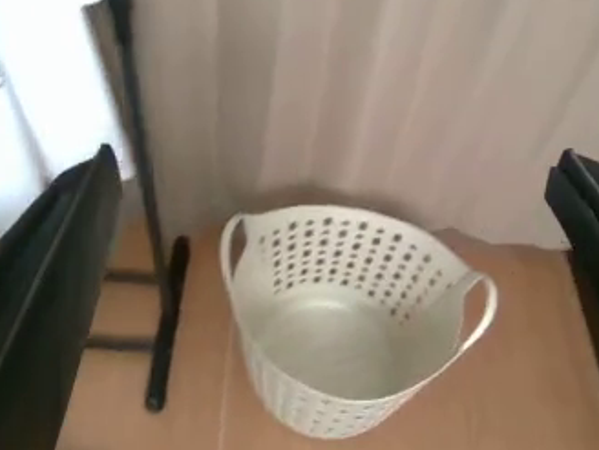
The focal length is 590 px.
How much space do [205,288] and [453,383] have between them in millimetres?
578

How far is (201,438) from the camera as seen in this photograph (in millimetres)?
1140

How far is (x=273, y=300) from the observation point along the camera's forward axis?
4.271 feet

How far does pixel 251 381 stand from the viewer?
3.977ft

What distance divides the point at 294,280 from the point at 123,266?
0.386 metres

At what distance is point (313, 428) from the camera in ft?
3.741

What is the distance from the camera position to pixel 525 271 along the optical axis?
1469 millimetres

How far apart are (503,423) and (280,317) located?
51.5cm

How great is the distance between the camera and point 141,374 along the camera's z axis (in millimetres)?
1190

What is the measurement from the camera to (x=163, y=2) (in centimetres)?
96.0

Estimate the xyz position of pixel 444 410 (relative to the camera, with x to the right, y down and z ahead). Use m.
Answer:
(0.302, 0.384, 1.236)

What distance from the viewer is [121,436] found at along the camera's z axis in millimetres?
1119

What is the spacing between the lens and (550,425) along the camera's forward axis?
49.09 inches

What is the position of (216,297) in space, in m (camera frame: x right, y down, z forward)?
(-0.184, 0.158, 1.313)

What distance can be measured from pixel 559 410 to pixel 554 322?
214 mm

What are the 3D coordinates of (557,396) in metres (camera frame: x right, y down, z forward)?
(0.562, 0.370, 1.289)

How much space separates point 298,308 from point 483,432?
0.460 meters

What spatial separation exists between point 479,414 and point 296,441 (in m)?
0.390
